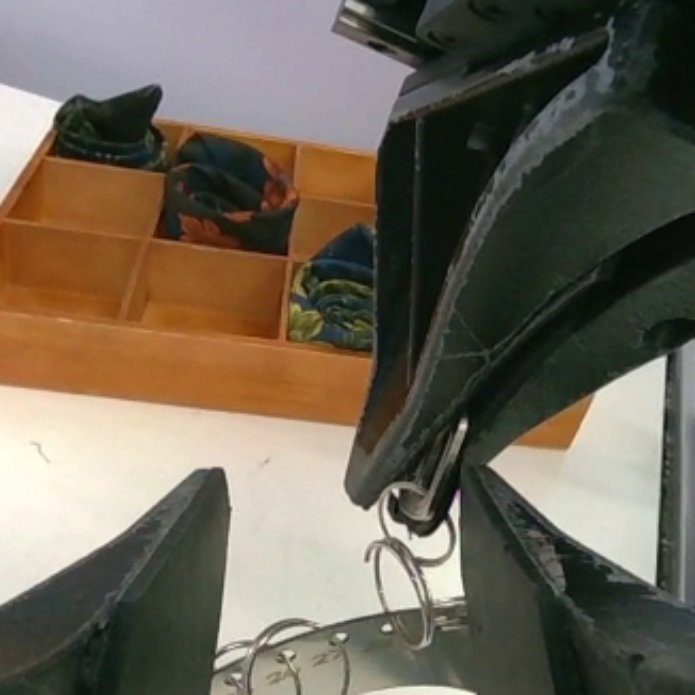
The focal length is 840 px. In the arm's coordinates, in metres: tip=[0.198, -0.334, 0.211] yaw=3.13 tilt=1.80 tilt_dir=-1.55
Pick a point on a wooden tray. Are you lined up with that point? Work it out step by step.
Wooden tray: pixel (69, 329)
Spot straight below the gripper: (340, 483)
Offset right in the picture ≈ -0.118 m
Offset up in the picture ≈ 0.241 m
Picture right, in the arm's axes = (cos(yaw), sin(yaw)) = (cos(3.13), sin(3.13)) = (-1.000, 0.012)
Picture up, in the arm's axes = (-sin(yaw), cos(yaw)) = (-0.012, -1.000)
Move = offset right × picture right + offset up × picture up = -0.118 × (-1.000, 0.012) + 0.241 × (-0.012, -1.000) = (0.115, -0.242) m
Target = tip + move = (0.198, -0.334) + (0.115, -0.242) = (0.313, -0.576) m
Length of the move = √(0.115² + (-0.242)²) = 0.268 m
Lined up (within 0.02 m)? 0.268 ≥ 0.02, so no
